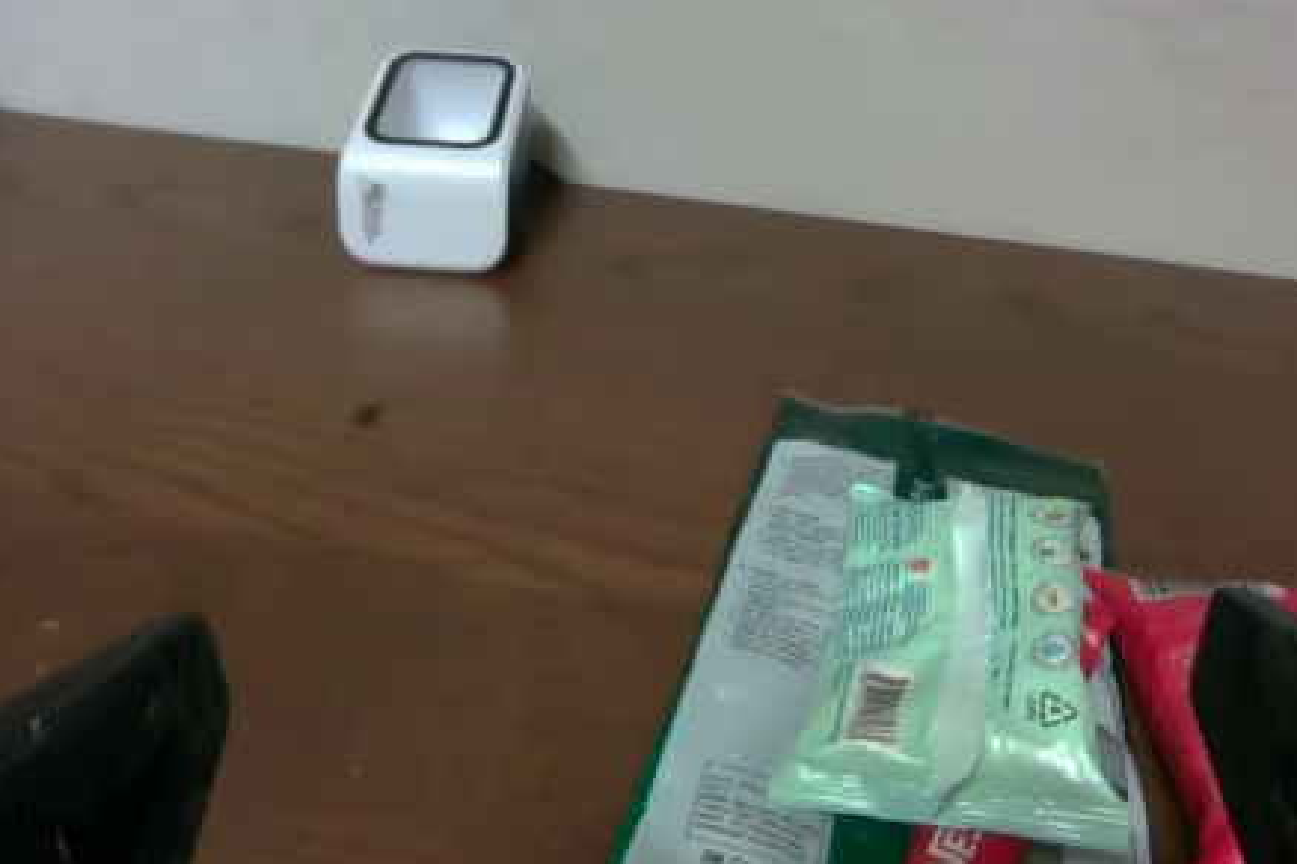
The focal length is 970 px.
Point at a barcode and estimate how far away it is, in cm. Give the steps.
Pixel: (882, 684)
Edges: (871, 741), (885, 668)
Span in pixels = sqrt((885 - 871)^2 + (741 - 668)^2) = 74 px
Physical span: about 2.1 cm
Depth = focal length * physical span / span in pixels = 970 * 2.1 / 74 = 27.5 cm
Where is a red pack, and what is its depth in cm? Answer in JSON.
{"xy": [1158, 607], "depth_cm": 30.5}
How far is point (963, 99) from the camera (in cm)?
56.8
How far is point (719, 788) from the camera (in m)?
0.255
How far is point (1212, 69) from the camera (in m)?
0.537
